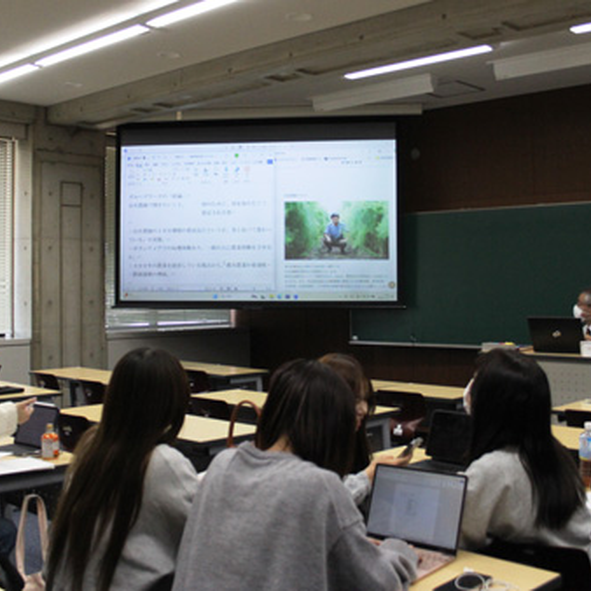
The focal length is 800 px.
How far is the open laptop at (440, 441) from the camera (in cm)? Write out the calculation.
Edge pixels: (444, 410), (444, 472)
Physical span ≈ 25.8 cm
Span in pixels = 472 − 410 = 62 px
Distance from the camera = focal length × physical span ÷ span in pixels = 800 × 25.8 ÷ 62 = 332.9 cm
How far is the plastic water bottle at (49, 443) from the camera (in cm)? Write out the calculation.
Edge pixels: (50, 423), (50, 460)
Physical span ≈ 16.9 cm
Span in pixels = 460 − 423 = 37 px
Distance from the camera = focal length × physical span ÷ span in pixels = 800 × 16.9 ÷ 37 = 365.4 cm
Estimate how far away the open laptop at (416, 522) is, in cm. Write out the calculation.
Edge pixels: (419, 468), (419, 580)
Physical span ≈ 30.9 cm
Span in pixels = 580 − 468 = 112 px
Distance from the camera = focal length × physical span ÷ span in pixels = 800 × 30.9 ÷ 112 = 220.7 cm
